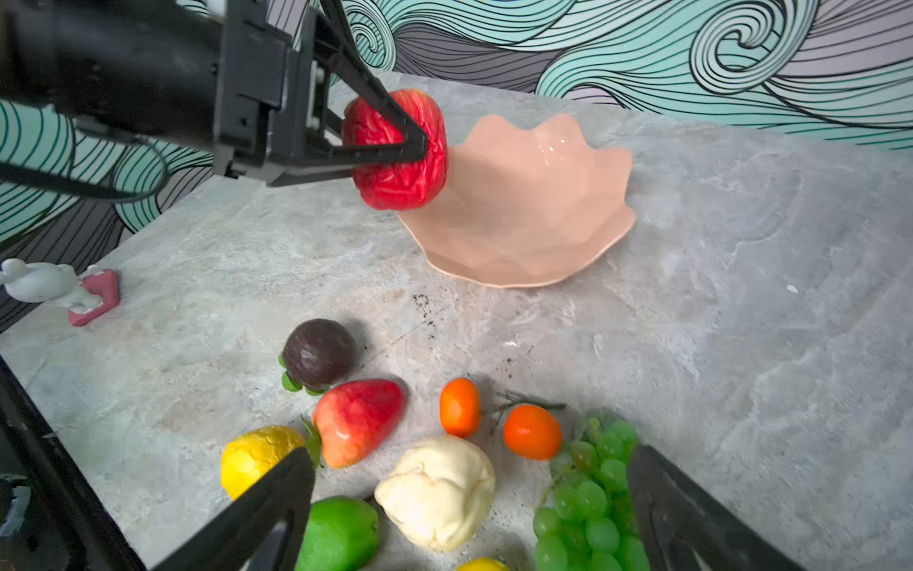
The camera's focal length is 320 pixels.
1. Robot gripper fingers open to 30 mm: is the red strawberry near (358, 419) narrow enough to fit between them?
No.
2. The glossy red plastic apple near (395, 191) is the goal: which vertical direction on screen gets the red strawberry near (358, 419) there?
up
